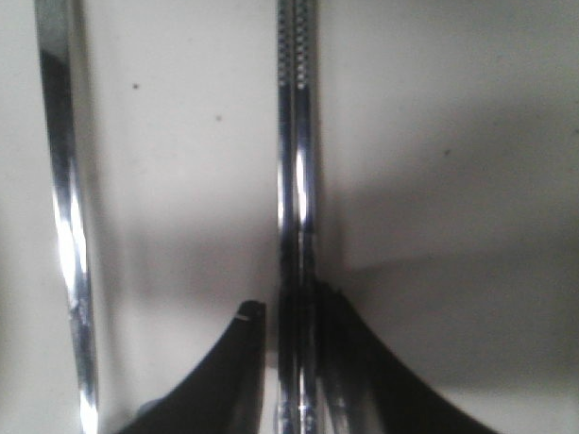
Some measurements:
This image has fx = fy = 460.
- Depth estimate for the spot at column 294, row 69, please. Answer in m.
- About 0.109 m from the camera.
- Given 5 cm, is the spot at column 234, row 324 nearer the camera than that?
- no
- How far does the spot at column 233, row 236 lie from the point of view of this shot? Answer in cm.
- The depth is 12.2 cm.
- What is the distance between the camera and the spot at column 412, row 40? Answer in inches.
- Its depth is about 4.1 in.
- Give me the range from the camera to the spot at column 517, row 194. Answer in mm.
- The spot at column 517, row 194 sits about 112 mm away.
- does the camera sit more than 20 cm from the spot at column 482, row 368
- no
